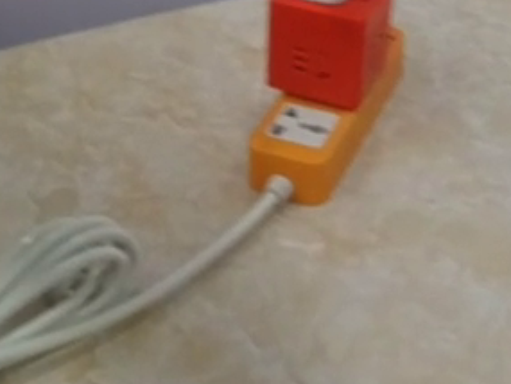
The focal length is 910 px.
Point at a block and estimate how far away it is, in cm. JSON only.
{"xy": [325, 47], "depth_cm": 51.1}
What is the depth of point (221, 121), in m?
0.57
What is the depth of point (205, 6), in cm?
68.9
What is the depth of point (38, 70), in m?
0.61
